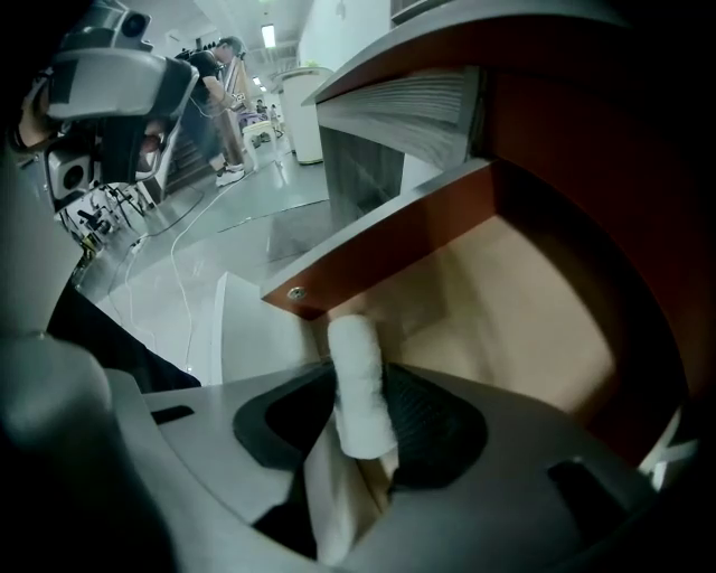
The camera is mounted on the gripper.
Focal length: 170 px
<question>Can you measure the spot at pixel column 262, row 275 to the spot at pixel column 236, row 176 (millimetres)?</question>
<answer>1350</answer>
<question>white rolled cloth visible?</question>
<answer>yes</answer>
